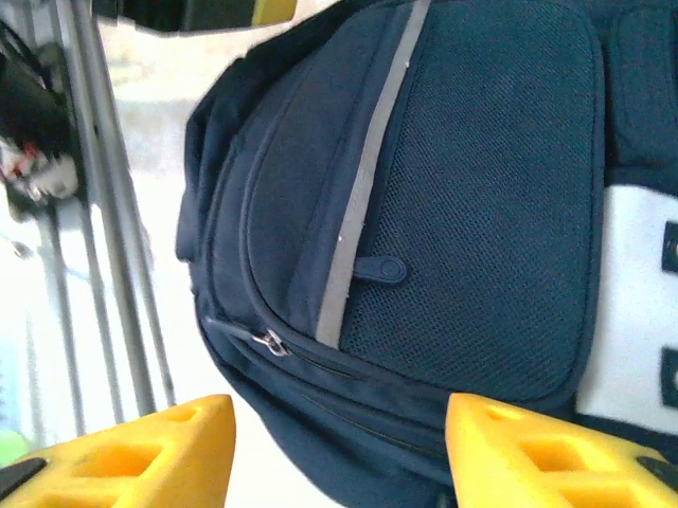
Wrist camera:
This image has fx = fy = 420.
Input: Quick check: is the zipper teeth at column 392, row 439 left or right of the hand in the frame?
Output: right
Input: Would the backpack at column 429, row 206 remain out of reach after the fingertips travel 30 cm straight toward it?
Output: nope
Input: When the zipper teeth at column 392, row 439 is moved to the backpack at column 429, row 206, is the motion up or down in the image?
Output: up
